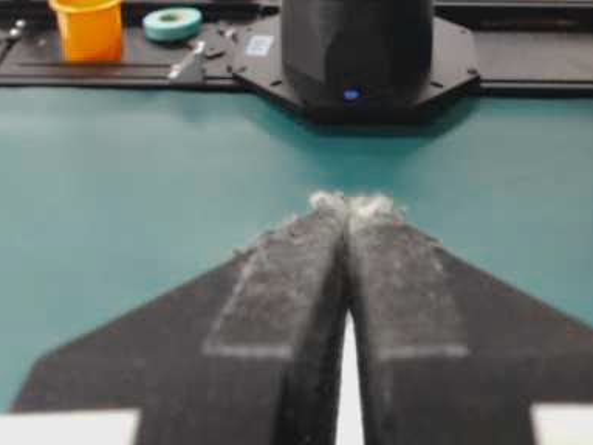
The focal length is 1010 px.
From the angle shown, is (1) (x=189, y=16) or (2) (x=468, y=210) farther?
(1) (x=189, y=16)

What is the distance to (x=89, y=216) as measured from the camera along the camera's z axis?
2.238 feet

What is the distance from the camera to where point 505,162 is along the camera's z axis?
732 millimetres

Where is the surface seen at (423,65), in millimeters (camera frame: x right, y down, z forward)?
(98, -120, 767)

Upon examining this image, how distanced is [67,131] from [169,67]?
0.348 ft

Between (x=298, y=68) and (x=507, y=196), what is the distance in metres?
0.19

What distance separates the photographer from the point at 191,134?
0.77m

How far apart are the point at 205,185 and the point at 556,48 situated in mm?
345

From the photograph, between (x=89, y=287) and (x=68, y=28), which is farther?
(x=68, y=28)

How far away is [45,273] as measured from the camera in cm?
63.1

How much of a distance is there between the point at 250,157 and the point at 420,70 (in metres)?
0.15

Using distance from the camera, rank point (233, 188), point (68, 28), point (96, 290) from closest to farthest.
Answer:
point (96, 290) < point (233, 188) < point (68, 28)

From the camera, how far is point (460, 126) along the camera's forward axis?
77.8cm

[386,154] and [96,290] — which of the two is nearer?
[96,290]

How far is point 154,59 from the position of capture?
844 millimetres

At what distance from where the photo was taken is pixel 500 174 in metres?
0.72

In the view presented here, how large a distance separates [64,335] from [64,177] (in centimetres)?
17.5

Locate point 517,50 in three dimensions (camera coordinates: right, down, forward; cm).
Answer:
(19.0, -14.8, 85.2)

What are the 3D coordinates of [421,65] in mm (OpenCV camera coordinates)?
(96, -120, 764)

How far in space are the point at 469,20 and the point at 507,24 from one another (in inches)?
1.33

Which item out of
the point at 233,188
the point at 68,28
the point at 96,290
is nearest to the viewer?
the point at 96,290

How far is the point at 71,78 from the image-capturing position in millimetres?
825

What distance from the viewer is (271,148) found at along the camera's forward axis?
0.75 m
